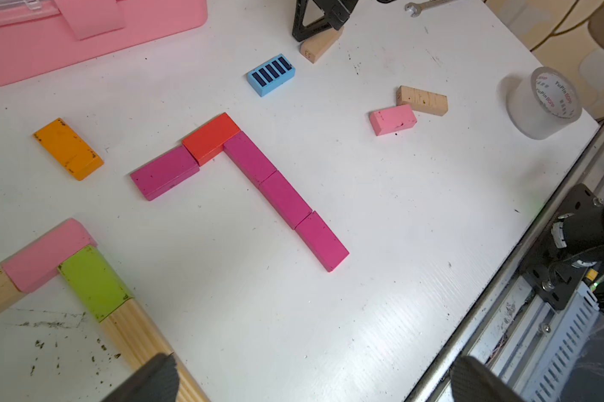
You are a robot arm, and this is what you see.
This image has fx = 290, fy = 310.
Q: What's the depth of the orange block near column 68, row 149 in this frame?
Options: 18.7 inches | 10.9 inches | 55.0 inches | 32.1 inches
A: 10.9 inches
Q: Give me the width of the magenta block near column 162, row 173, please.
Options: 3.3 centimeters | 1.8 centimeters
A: 3.3 centimeters
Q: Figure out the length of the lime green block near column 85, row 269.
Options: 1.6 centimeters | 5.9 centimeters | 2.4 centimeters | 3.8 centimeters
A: 5.9 centimeters
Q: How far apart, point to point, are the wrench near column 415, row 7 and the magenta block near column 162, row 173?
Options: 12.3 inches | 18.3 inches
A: 18.3 inches
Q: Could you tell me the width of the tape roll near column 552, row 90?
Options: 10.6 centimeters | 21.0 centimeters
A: 10.6 centimeters
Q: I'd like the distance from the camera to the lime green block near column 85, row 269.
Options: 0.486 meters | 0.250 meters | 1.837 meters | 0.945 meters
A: 0.250 meters
